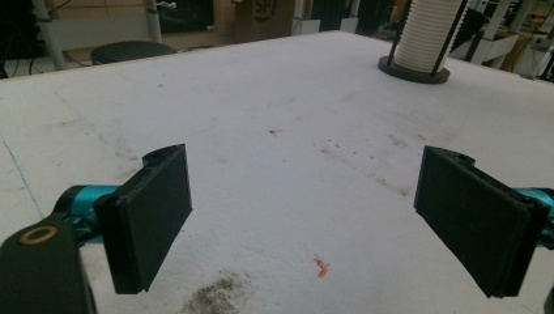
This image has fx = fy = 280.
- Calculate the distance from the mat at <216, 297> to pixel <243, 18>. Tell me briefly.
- I get 254.5 centimetres.
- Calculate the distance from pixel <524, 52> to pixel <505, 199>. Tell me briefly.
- I get 361.9 centimetres.
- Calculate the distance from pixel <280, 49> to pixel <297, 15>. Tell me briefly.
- I get 198.7 centimetres.
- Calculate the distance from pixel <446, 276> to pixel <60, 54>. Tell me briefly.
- I get 182.5 centimetres.
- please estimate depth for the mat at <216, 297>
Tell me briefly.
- It's about 12.9 centimetres away.
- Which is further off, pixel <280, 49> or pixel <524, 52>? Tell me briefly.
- Pixel <524, 52>, by depth.
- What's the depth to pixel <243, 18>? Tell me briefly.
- Approximately 235.3 centimetres.
